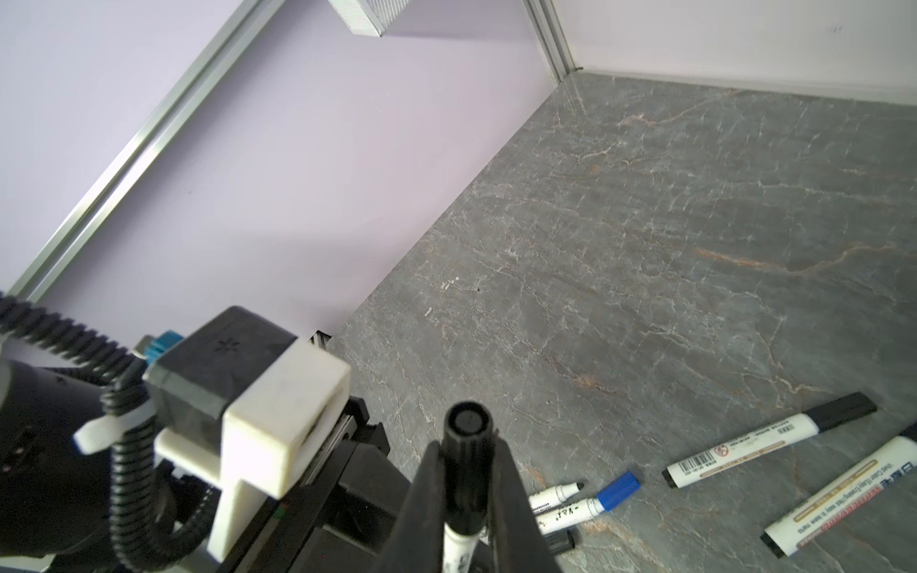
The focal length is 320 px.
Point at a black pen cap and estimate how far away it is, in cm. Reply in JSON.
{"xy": [469, 422], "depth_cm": 8.2}
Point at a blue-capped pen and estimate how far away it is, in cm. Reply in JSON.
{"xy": [561, 518], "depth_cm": 27.6}
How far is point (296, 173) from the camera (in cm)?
53.1
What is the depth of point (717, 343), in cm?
28.1
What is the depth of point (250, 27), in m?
0.414
